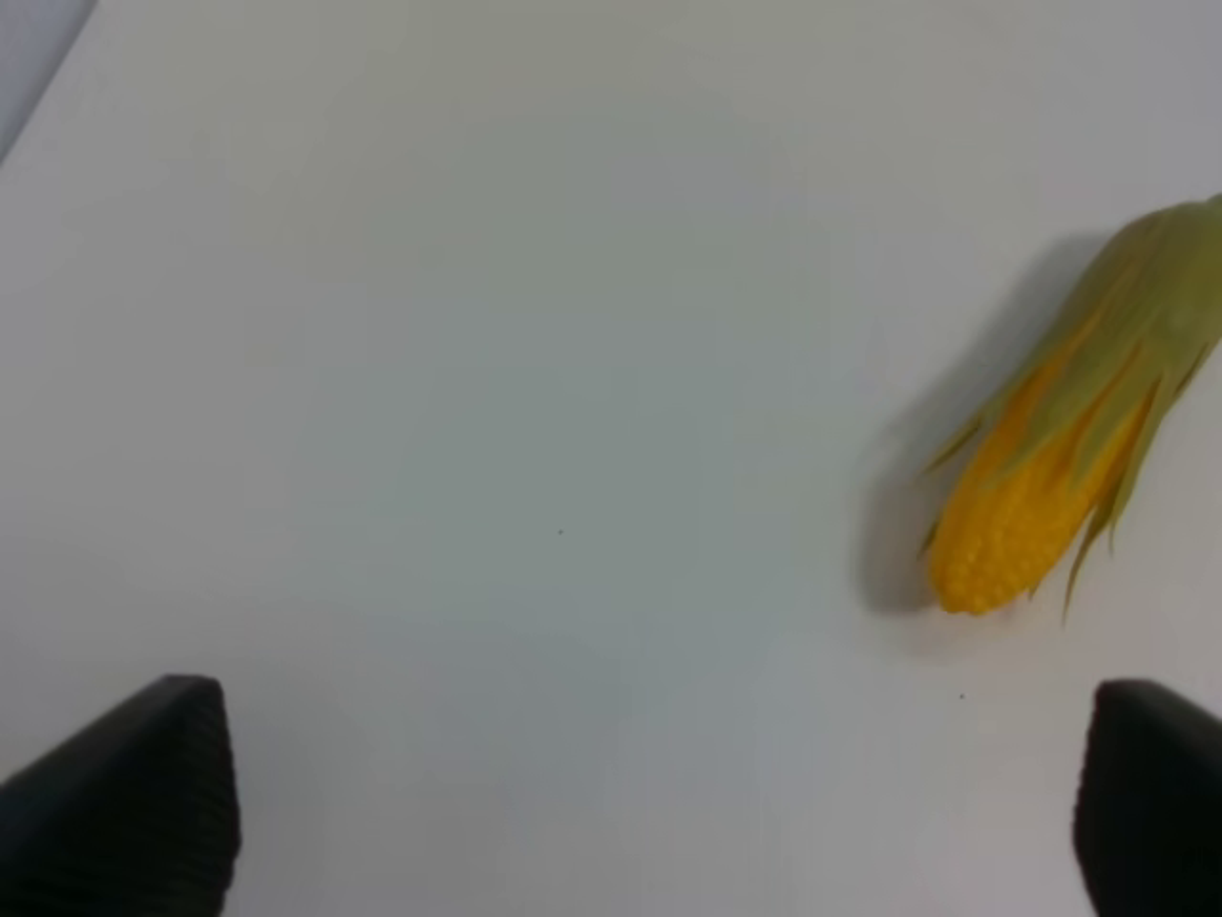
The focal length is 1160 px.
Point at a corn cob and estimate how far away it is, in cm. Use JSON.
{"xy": [1060, 449], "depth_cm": 33.4}
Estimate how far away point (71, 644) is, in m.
0.363
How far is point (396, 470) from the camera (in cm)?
39.0
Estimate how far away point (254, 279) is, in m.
0.419
